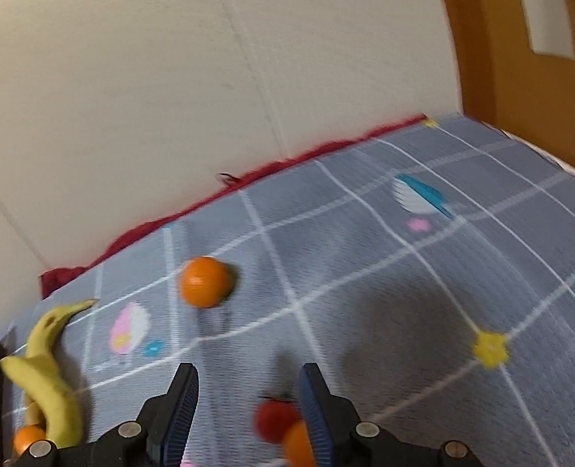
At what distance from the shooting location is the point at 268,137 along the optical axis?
1.332ft

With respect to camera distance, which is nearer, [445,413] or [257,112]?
[445,413]

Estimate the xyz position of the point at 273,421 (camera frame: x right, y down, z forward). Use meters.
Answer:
(-0.005, 0.098, 0.141)

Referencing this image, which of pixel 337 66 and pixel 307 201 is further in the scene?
pixel 337 66

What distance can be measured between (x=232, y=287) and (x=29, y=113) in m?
0.336

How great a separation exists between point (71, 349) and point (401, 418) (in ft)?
1.033

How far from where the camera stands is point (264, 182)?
0.390 meters

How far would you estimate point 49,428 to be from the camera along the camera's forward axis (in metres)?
0.149

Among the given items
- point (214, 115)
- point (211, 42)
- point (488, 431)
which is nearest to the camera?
point (488, 431)

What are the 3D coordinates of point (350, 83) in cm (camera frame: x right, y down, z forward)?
(9.5, -21.9, 40.3)

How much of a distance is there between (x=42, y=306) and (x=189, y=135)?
0.319 meters

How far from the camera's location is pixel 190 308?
25.4 cm

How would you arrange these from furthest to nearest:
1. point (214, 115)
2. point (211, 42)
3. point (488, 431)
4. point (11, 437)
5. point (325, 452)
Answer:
point (214, 115) → point (211, 42) → point (11, 437) → point (488, 431) → point (325, 452)

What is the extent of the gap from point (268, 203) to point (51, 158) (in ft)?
0.939

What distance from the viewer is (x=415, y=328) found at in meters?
0.187

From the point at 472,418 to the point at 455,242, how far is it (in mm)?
147

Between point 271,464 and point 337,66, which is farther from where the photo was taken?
point 337,66

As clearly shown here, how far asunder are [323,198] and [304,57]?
0.660 feet

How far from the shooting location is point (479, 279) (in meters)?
0.202

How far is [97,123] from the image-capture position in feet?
1.021

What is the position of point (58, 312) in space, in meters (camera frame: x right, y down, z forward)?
(-0.270, 0.083, 0.283)

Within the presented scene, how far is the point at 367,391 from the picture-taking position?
6.36 inches

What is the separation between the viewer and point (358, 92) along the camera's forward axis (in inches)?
16.31
